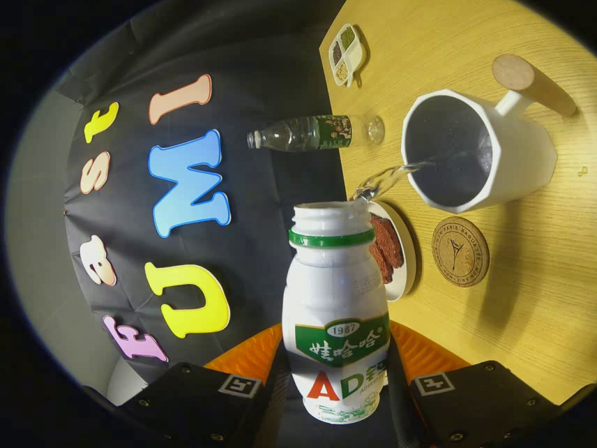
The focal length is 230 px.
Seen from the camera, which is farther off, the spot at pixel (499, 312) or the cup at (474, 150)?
I'd go with the spot at pixel (499, 312).
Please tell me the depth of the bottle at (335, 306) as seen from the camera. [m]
Around 0.089 m.
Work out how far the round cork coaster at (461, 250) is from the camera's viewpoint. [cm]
About 20.9 cm.
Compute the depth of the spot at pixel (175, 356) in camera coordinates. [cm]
Estimated at 68.9 cm.
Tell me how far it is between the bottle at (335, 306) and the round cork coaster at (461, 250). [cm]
Around 20.5 cm.
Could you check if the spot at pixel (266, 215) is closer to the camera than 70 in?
yes
